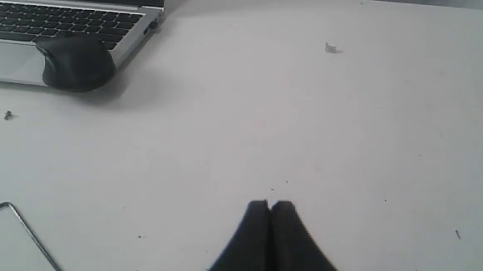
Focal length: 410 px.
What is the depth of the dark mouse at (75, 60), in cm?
39.5
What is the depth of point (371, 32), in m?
0.58
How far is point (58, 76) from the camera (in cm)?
38.8
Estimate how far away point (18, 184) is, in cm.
31.5
